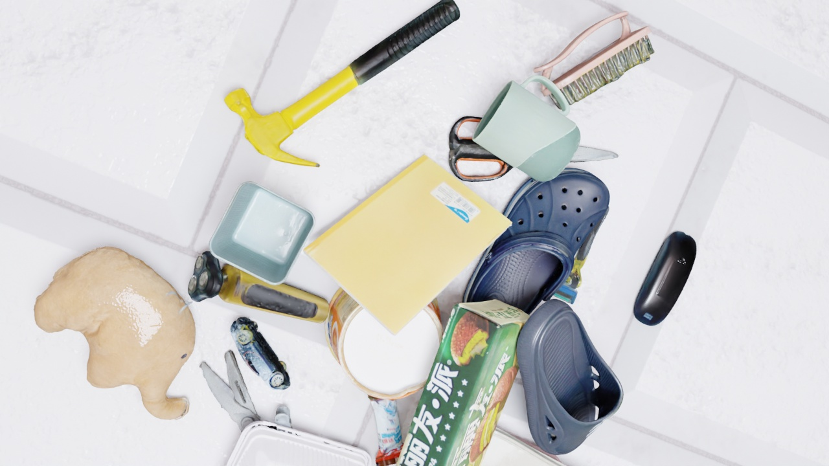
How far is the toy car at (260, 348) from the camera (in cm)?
72.4
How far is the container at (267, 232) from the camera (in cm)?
68.3
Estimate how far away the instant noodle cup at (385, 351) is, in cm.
71.2
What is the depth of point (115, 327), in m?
0.65
